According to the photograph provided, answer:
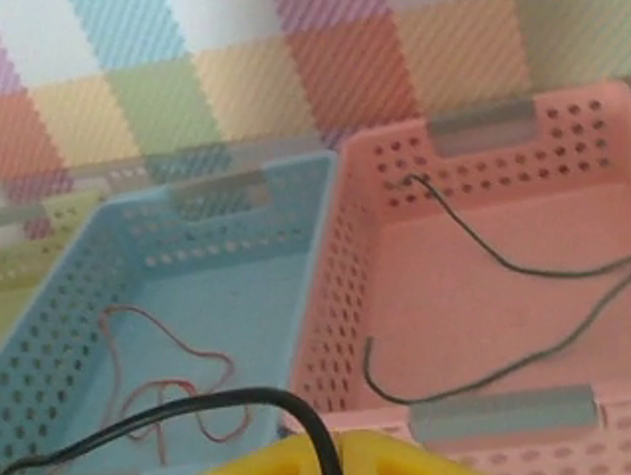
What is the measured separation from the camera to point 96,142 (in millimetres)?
714

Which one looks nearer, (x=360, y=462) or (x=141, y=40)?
(x=360, y=462)

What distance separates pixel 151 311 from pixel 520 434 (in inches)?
14.17

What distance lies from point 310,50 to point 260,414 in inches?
10.92

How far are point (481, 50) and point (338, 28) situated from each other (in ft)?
0.356

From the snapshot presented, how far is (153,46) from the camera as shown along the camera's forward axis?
2.090ft

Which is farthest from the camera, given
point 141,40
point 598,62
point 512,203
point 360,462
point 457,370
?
point 141,40

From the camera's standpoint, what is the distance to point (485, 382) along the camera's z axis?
0.457 m

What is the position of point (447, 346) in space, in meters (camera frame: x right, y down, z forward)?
(0.083, 0.068, 0.495)

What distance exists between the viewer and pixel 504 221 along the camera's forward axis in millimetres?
582

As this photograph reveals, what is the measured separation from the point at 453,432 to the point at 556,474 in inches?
2.57

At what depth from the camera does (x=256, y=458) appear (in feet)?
0.277

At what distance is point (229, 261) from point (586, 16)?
0.332 metres

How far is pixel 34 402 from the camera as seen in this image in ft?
1.701

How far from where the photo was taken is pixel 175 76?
0.648 m

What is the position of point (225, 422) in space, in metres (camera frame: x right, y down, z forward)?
(-0.057, 0.115, 0.501)

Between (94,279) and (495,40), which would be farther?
(94,279)

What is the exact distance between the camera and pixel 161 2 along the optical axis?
611mm

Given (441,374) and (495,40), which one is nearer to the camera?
(441,374)

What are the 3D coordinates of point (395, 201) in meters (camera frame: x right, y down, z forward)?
(0.063, -0.029, 0.614)

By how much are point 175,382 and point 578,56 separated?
364 millimetres

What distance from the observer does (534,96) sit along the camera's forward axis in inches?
21.93

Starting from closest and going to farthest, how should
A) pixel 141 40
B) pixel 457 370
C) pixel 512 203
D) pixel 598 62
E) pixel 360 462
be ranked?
pixel 360 462 < pixel 457 370 < pixel 598 62 < pixel 512 203 < pixel 141 40
